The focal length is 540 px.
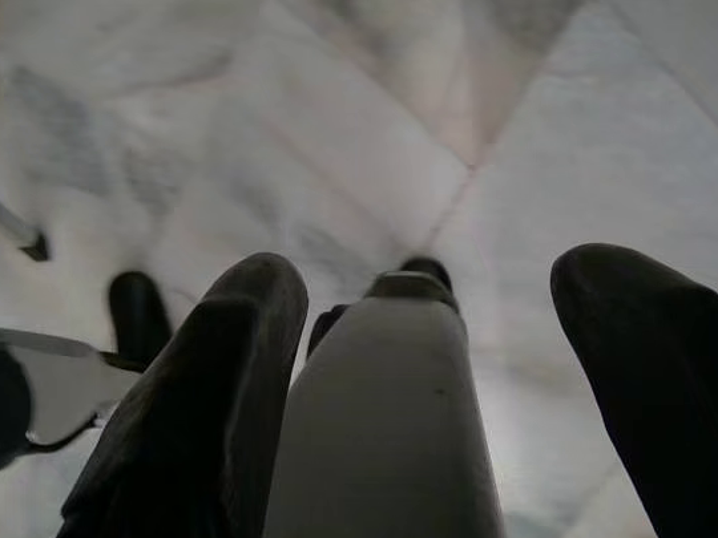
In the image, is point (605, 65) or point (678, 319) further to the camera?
point (605, 65)

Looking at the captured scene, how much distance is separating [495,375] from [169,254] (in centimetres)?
40.9

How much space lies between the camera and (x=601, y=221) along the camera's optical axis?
0.600m

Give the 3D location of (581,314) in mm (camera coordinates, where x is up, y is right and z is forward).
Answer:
(-8, 38, 93)

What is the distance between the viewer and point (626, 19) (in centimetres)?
57.0

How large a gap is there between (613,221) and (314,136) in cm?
34.6

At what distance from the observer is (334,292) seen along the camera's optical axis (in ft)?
2.079

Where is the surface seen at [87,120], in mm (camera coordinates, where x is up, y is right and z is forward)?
(180, -329, 634)

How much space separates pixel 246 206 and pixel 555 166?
352mm

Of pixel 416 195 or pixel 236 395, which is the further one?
pixel 416 195

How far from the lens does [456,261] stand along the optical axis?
61.7 centimetres

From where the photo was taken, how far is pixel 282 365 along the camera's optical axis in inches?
3.31

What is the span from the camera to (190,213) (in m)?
0.635

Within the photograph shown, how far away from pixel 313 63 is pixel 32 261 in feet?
1.383

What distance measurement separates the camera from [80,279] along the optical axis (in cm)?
65.6

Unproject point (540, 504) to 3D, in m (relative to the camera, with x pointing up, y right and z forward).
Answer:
(-0.274, 0.211, 0.646)

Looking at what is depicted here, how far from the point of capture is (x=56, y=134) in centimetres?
64.0

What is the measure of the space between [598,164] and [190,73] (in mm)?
473

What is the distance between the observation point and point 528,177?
0.599 meters

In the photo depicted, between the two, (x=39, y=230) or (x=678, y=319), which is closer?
(x=678, y=319)

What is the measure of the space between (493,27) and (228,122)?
317 millimetres
